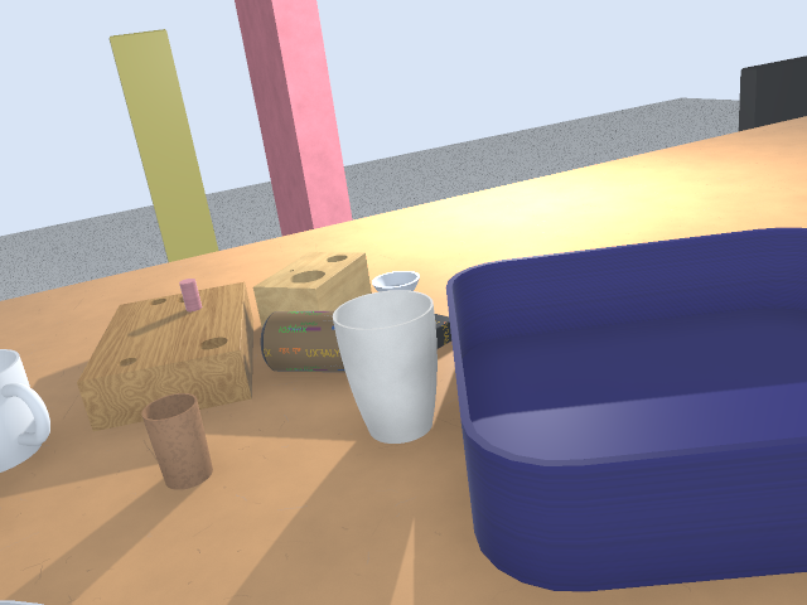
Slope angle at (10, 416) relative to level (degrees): 87 degrees
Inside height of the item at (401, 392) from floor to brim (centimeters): 9 cm
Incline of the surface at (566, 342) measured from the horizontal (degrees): 0 degrees
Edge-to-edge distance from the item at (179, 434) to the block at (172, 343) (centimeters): 8 cm
